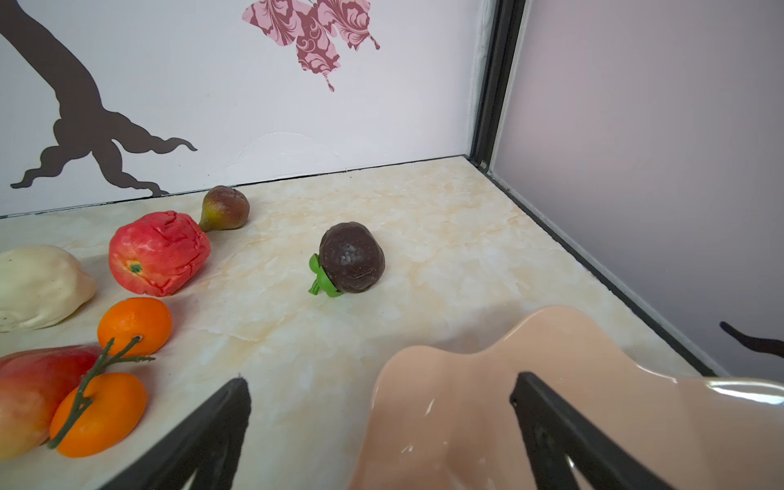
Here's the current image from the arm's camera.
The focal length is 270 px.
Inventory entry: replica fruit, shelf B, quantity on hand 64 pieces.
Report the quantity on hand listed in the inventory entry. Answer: The entry lists 64 pieces on hand.
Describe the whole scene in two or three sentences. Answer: Several fruit-like items sit on a pale marbled surface, including two orange fruits, a wrinkled red one, a fig and a dark mangosteen with a green cap. A glossy pinkish-beige dish with a wavy rim is at the lower right, and two dark gripper fingers reach in from the bottom. The white wall behind has a dark tree-like decoration and a pink patterned butterfly.
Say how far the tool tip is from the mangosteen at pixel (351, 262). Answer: 13.7 centimeters
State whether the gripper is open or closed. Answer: Open
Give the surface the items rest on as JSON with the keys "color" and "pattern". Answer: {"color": "cream", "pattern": "marbled"}
